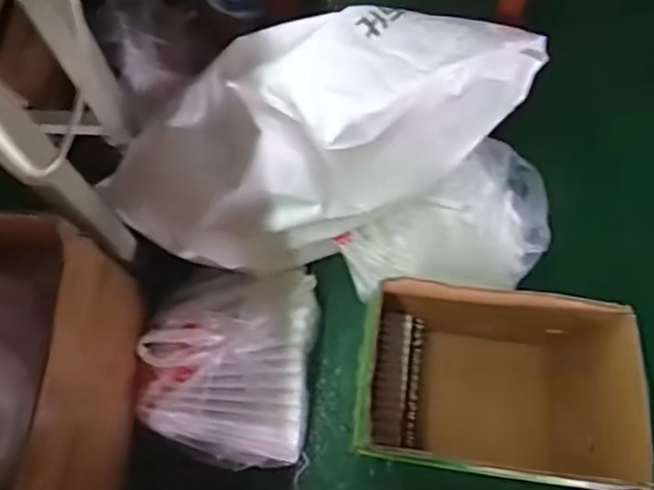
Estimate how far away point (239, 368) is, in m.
0.883
